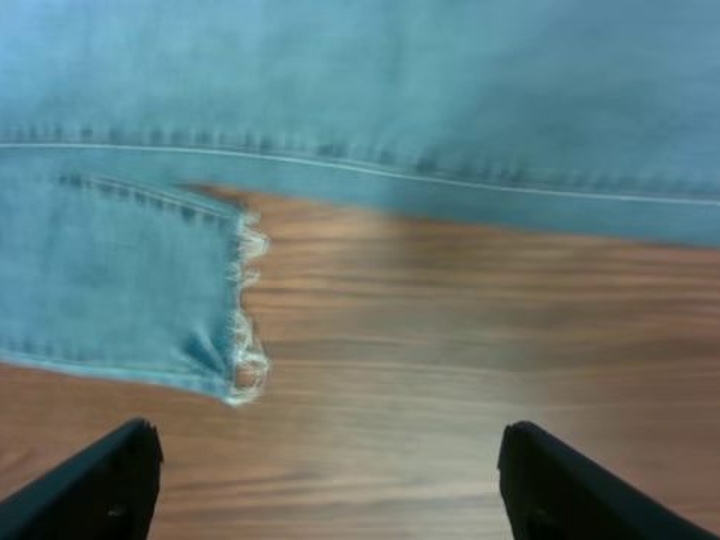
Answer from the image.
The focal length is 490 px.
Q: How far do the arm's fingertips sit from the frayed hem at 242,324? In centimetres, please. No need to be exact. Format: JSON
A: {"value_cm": 22}
